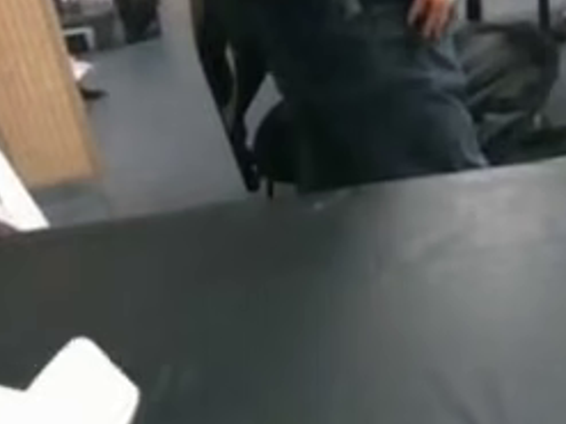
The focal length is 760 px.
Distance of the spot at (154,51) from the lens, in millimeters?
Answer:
4758 mm
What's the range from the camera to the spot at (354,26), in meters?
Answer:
1.076 m
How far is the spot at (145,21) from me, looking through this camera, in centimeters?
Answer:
538.0 cm
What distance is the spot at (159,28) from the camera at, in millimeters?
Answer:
5316 mm
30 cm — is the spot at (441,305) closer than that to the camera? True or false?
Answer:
false
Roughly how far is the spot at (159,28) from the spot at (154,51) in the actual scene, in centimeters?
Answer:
62.0 cm
